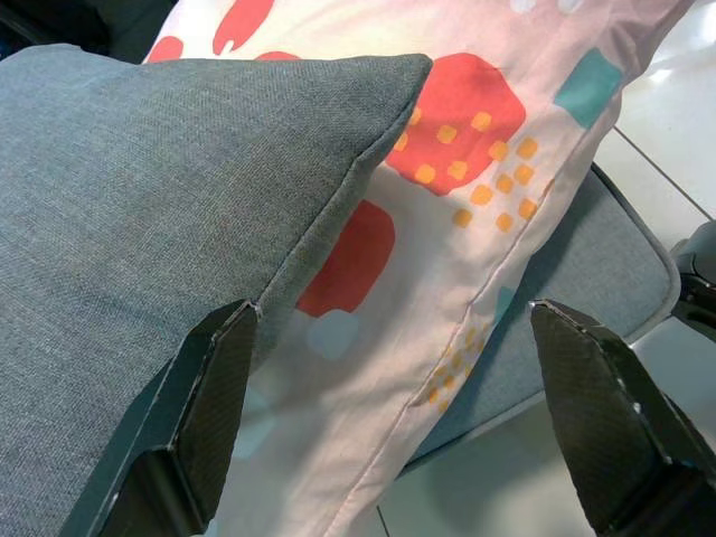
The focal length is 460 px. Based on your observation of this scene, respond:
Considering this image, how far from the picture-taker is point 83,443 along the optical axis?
0.388 feet

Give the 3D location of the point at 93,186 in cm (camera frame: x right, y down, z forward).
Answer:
(-8.1, -2.5, 14.2)

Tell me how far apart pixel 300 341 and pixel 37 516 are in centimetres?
12.1

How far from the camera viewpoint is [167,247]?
13.1 centimetres

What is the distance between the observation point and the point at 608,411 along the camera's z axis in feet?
0.262

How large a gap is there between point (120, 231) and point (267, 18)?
0.181 metres

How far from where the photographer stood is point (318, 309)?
219mm

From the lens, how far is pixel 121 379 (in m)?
0.123

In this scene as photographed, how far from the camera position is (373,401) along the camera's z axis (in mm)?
222

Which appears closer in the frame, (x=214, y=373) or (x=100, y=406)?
(x=214, y=373)

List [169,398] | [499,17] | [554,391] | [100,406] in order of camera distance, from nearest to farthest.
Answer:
[169,398] < [554,391] < [100,406] < [499,17]

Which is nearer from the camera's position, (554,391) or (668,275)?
(554,391)

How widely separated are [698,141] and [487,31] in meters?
0.632

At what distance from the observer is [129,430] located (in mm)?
70

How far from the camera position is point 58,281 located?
0.131 metres

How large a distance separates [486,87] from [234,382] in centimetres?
18.7

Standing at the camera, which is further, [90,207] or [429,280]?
[429,280]

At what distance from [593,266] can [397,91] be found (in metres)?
0.207

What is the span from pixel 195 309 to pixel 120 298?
2.0cm

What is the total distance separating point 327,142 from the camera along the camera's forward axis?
0.145m

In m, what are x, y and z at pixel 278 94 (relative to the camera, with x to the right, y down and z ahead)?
(-0.025, -0.055, 0.145)

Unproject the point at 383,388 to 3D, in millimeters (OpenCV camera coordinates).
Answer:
(12, 58, 221)

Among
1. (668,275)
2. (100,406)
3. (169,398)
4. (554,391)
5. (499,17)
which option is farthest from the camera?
(668,275)
